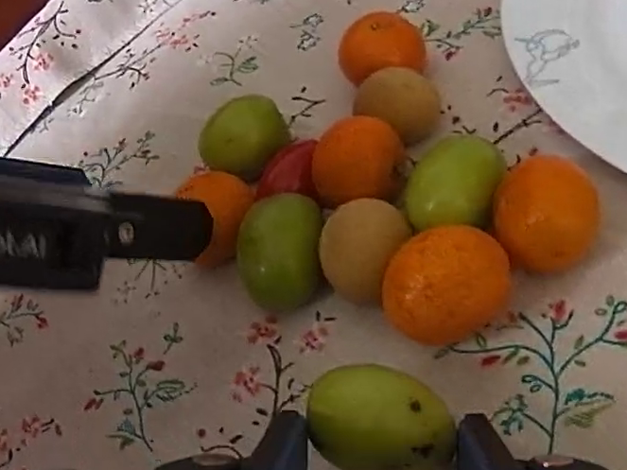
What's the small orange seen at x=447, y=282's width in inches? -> That'd be about 1.4 inches.
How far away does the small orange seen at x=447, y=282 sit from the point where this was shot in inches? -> Roughly 6.9 inches.
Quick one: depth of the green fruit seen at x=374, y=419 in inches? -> I'd estimate 5.4 inches.
